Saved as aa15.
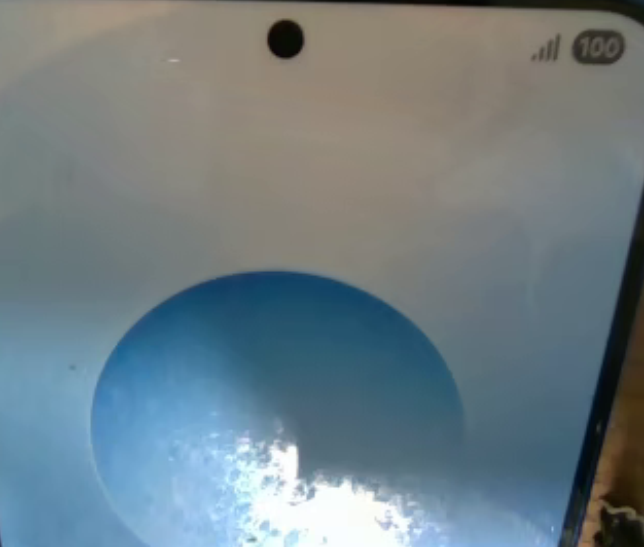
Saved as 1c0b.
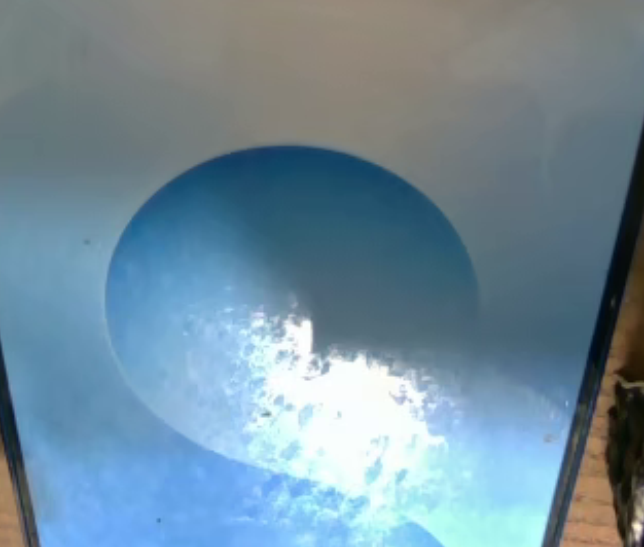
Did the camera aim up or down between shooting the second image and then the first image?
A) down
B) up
B
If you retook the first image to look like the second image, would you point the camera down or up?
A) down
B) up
A
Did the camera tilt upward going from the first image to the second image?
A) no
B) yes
A
